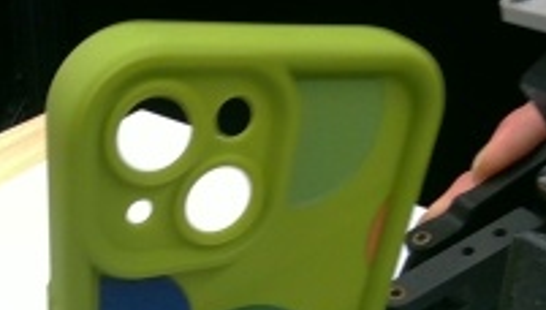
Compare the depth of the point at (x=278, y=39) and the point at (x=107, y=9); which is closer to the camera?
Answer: point at (x=278, y=39)
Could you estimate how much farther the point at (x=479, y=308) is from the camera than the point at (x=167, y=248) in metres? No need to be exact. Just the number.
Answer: 0.08
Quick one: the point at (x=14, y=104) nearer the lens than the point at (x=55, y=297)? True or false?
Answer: false
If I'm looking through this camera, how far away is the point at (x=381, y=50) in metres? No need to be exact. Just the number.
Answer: 0.11
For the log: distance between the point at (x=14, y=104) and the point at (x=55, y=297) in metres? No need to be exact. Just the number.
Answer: 1.41
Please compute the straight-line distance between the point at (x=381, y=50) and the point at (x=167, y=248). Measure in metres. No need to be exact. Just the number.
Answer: 0.05
